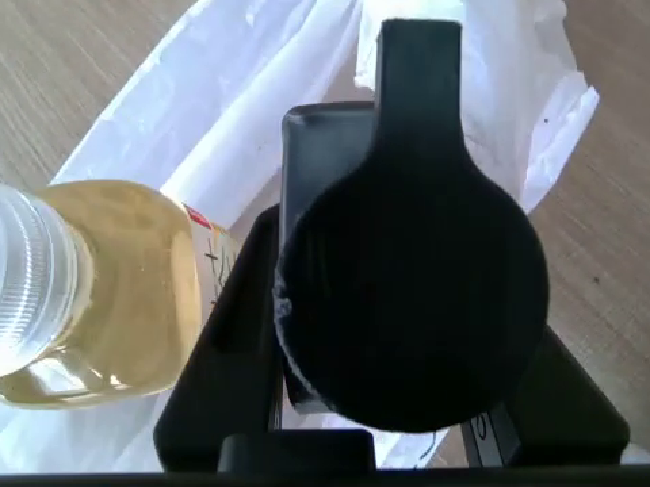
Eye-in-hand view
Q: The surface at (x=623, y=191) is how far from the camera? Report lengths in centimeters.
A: It's 21.8 centimeters away.
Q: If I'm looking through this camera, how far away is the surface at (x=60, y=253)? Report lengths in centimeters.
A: Estimated at 9.4 centimeters.
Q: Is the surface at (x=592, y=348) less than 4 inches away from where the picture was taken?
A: No
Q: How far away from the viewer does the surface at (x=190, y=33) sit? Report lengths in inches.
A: Roughly 8.3 inches from the viewpoint.
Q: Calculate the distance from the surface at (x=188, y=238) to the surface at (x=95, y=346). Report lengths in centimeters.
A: Approximately 3.7 centimeters.
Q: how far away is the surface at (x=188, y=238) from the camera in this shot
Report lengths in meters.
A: 0.124 meters or so.
